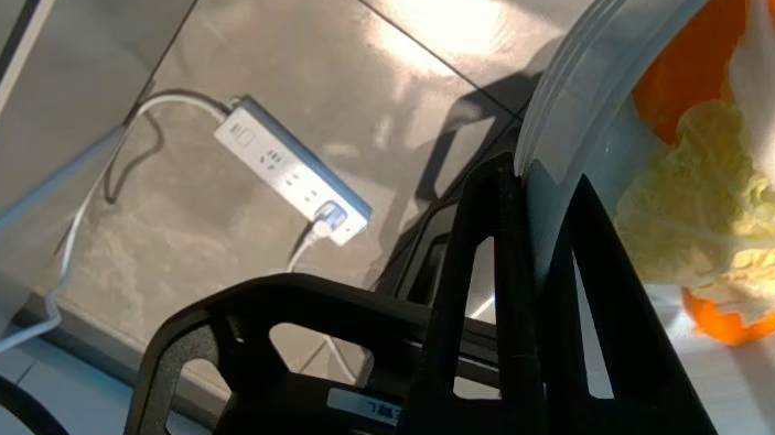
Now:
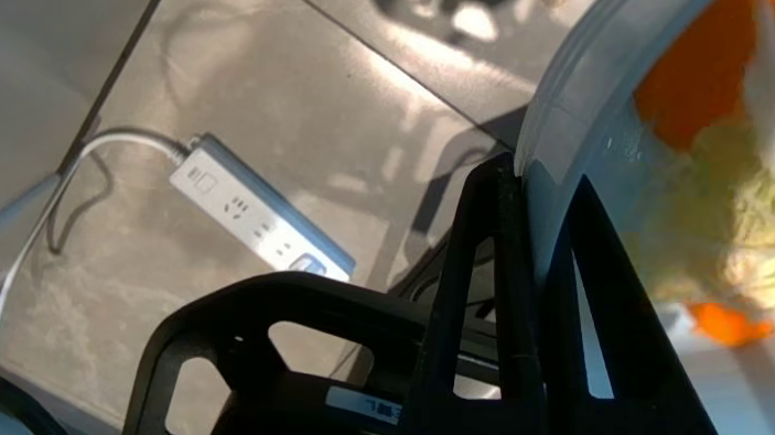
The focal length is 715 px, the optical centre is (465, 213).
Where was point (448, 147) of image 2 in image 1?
[453, 107]
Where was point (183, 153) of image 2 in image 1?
[225, 112]
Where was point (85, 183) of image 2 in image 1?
[139, 139]
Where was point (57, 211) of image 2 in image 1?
[115, 164]
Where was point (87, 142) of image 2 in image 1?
[143, 103]
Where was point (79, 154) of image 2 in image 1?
[136, 113]
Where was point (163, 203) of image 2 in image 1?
[207, 156]
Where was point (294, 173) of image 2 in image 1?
[320, 130]
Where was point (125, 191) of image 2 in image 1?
[173, 146]
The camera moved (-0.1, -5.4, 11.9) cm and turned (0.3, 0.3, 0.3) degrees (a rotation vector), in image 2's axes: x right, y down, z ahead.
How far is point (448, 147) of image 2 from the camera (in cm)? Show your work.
Match in image 1: (453, 107)
Lens distortion: small
With the camera's turn undone = (453, 107) rotated by (-0.3, -0.3, -0.3) degrees = (449, 111)
Disparity in y = 111 − 147 = -36 px
Pixels from centre = 111 − 213 = -102 px
Depth = (focal length × move down − pixels from centre × move ahead) ÷ disparity = (715 × (-5.4) − (-102) × 11.9) ÷ (-36) = (-3861 − (-1213.8)) ÷ (-36) = -2647.2 ÷ (-36) = 73.5 cm
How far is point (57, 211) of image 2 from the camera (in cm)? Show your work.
Match in image 1: (115, 164)
Lens distortion: small
With the camera's turn undone = (115, 164) rotated by (-0.3, -0.3, -0.3) degrees = (110, 169)
Disparity in x = 110 − 57 = 53 px
Pixels from centre = 110 − 465 = -355 px
Depth = (focal length × move right − pixels from centre × move ahead) ÷ disparity = (715 × (-0.1) − (-355) × 11.9) ÷ 53 = (-71.5 − (-4224.5)) ÷ 53 = 4153 ÷ 53 = 78.4 cm
